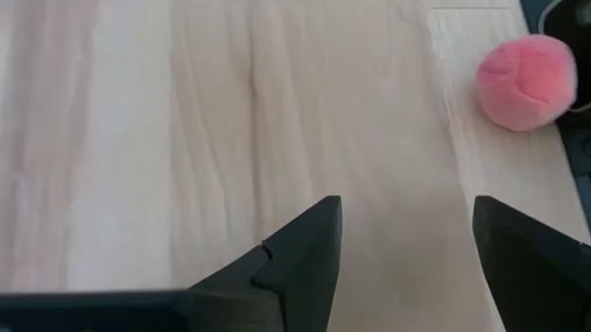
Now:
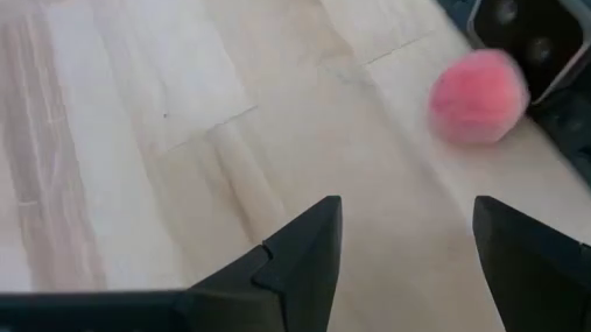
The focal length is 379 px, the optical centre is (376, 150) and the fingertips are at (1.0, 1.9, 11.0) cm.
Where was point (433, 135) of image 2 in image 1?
[466, 102]
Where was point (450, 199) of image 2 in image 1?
[458, 178]
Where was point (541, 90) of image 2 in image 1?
[588, 99]
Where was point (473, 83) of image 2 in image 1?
[534, 62]
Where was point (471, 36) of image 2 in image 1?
[537, 29]
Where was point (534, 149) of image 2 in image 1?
[547, 157]
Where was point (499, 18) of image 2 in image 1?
[579, 16]
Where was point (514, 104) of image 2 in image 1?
[560, 101]
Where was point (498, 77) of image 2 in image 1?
[559, 67]
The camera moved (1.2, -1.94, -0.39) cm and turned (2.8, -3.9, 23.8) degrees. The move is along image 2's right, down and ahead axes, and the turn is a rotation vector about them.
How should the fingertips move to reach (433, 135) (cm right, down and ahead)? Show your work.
Same point in image 1: (466, 102)
Lens distortion: small
Corrected for the turn = (466, 102) rotated by (-2.8, 3.9, -23.8) degrees = (469, 82)
Shift in y = 82 − 135 = -53 px
Pixels from centre = 82 − 150 = -68 px
Depth = (focal length × move down − pixels from centre × move ahead) / shift = (379 × (-1.94) − (-68) × (-0.39)) / (-53) = (-735.26 − 26.52) / (-53) = -761.78 / (-53) = 14.4 cm
Right of the camera = (x − centre x) × depth / focal length = (433 − 376) × 14.4 / 379 = 2.2 cm
Down from the camera = (y − centre y) × depth / focal length = (135 − 150) × 14.4 / 379 = -0.6 cm
From the fingertips = (right, down, depth) − fingertips = (2.2, -0.6, 14.4) − (1.0, 1.9, 11.0) = (1.2, -2.5, 3.4) cm
If I closed now, would that point be between the fingertips? no
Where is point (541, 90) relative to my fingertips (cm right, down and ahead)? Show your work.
Same point in image 1: (588, 99)
Lens distortion: small
Corrected for the turn = (588, 99) rotated by (-2.8, 3.9, -23.8) degrees = (583, 27)
Shift in y = 27 − 90 = -63 px
Pixels from centre = 27 − 150 = -123 px
Depth = (focal length × move down − pixels from centre × move ahead) / shift = (379 × (-1.94) − (-123) × (-0.39)) / (-63) = (-735.26 − 47.97) / (-63) = -783.23 / (-63) = 12.4 cm
Right of the camera = (x − centre x) × depth / focal length = (541 − 376) × 12.4 / 379 = 5.4 cm
Down from the camera = (y − centre y) × depth / focal length = (90 − 150) × 12.4 / 379 = -2.0 cm
From the fingertips = (right, down, depth) − fingertips = (5.4, -2.0, 12.4) − (1.0, 1.9, 11.0) = (4.4, -3.9, 1.4) cm
If I closed now, would that point be between the fingertips? no
